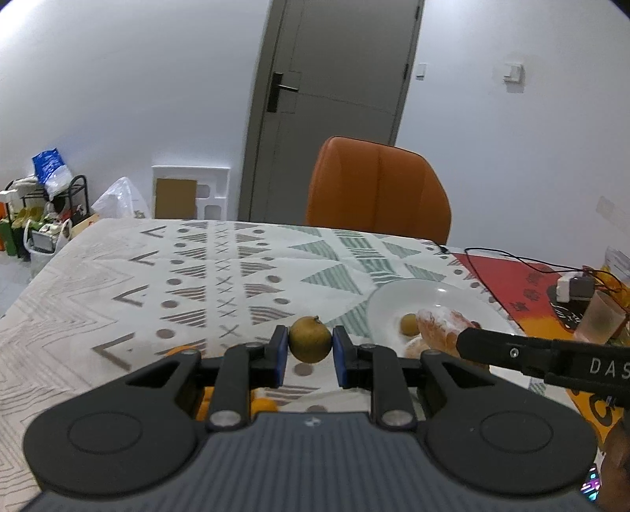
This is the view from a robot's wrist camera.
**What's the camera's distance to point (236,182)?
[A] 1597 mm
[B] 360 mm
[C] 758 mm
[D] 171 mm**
A

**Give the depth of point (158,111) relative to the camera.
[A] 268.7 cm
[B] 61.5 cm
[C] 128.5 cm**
C

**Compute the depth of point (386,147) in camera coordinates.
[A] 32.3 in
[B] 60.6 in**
A

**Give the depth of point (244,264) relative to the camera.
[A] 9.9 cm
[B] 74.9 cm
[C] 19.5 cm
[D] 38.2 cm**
D

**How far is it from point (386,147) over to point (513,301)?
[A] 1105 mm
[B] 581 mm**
B

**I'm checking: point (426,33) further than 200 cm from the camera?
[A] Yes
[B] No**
B

